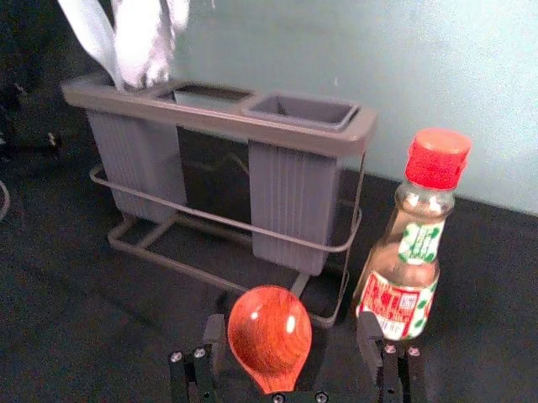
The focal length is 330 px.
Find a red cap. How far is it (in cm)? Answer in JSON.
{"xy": [438, 150], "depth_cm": 17.3}
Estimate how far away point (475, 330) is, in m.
0.27
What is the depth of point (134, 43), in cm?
21.6
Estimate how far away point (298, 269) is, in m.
0.26
